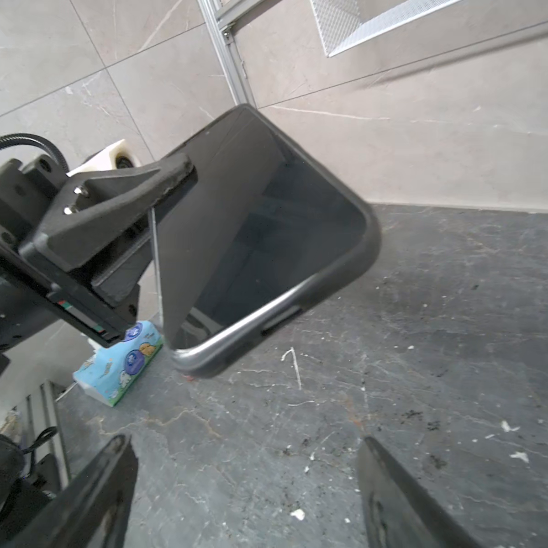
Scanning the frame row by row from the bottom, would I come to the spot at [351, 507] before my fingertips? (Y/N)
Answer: Y
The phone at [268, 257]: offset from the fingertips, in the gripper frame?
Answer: right: 0.6 cm; up: 4.9 cm; forward: 2.6 cm
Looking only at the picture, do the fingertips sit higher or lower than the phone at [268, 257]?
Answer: lower
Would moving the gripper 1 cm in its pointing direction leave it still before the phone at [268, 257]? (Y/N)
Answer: Y
